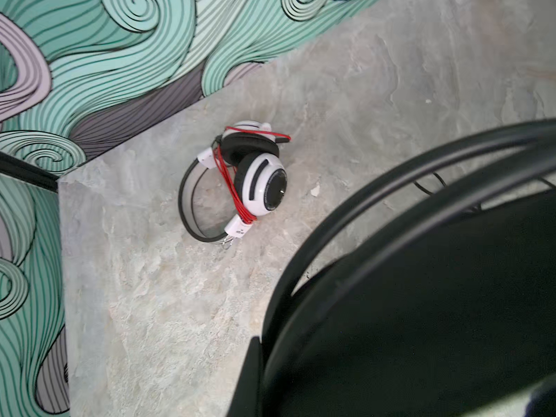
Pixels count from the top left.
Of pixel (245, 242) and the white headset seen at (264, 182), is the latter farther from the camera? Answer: No.
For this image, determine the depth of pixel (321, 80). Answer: Judging by eye, pixel (321, 80) is 49.1 centimetres from the camera.
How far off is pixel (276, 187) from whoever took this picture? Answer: From the lens, pixel (276, 187) is about 37.4 centimetres away.
